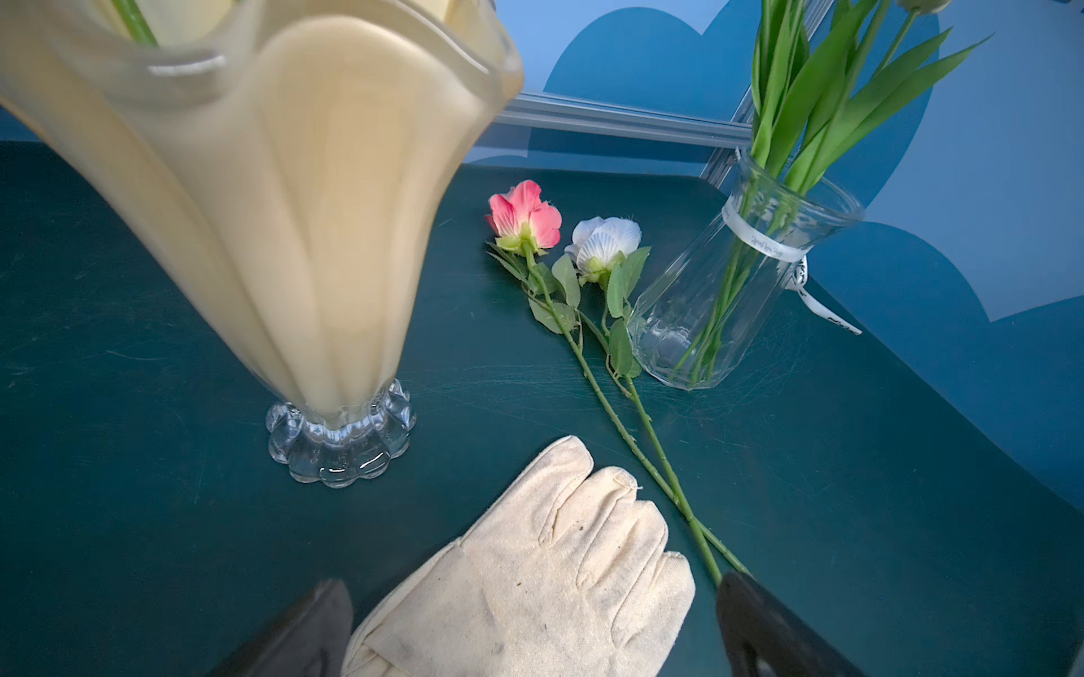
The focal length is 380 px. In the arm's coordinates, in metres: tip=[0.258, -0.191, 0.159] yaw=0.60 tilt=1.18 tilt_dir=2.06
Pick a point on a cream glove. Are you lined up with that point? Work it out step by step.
Cream glove: pixel (559, 590)
Going straight down, the gripper lands at: (463, 641)
Error right in the image ≈ 0.055 m
Error up in the image ≈ 0.025 m
Image right, in the arm's axes = (cos(yaw), sin(yaw)) = (cos(0.60), sin(0.60)) = (0.825, 0.565)
Image up, in the arm's axes = (-sin(yaw), cos(yaw)) = (-0.565, 0.825)
Move = error right × image right + error up × image up = 0.055 × (0.825, 0.565) + 0.025 × (-0.565, 0.825) = (0.031, 0.052) m
Target = tip + move = (0.258, -0.191) + (0.031, 0.052) = (0.289, -0.139) m
Length of the move = √(0.031² + 0.052²) = 0.061 m
Lined up (within 0.02 m)? 0.061 ≥ 0.02, so no
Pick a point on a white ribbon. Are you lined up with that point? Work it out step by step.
White ribbon: pixel (751, 236)
Going straight down, the gripper lands at: (463, 641)
Error right in the image ≈ 0.162 m
Error up in the image ≈ 0.217 m
Image right, in the arm's axes = (cos(yaw), sin(yaw)) = (cos(0.60), sin(0.60)) = (0.825, 0.565)
Image up, in the arm's axes = (-sin(yaw), cos(yaw)) = (-0.565, 0.825)
Move = error right × image right + error up × image up = 0.162 × (0.825, 0.565) + 0.217 × (-0.565, 0.825) = (0.011, 0.271) m
Target = tip + move = (0.258, -0.191) + (0.011, 0.271) = (0.269, 0.080) m
Length of the move = √(0.011² + 0.271²) = 0.271 m
Lined up (within 0.02 m)? 0.271 ≥ 0.02, so no
